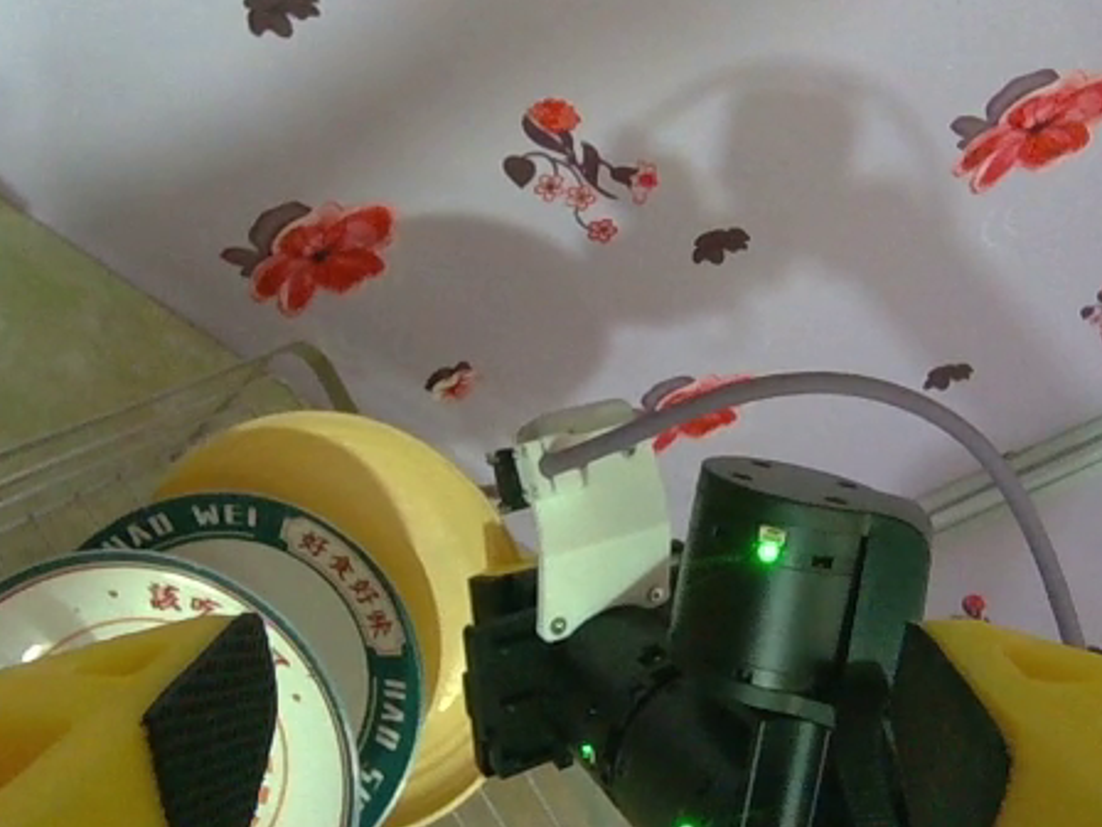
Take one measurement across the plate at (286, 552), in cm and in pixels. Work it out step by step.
Physical size ≈ 15.4 cm
Edge pixels: (178, 498), (413, 757)
Size in pixels = sqrt((413 - 178)^2 + (757 - 498)^2) = 350 px
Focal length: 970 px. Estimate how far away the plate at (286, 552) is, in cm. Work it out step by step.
Depth = focal length * physical size / size in pixels = 970 * 15.4 / 350 = 42.7 cm
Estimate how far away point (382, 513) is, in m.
0.43
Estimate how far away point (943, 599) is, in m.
0.90
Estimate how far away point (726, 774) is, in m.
0.27
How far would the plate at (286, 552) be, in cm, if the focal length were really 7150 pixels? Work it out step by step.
Depth = focal length * physical size / size in pixels = 7150 * 15.4 / 350 = 314.6 cm
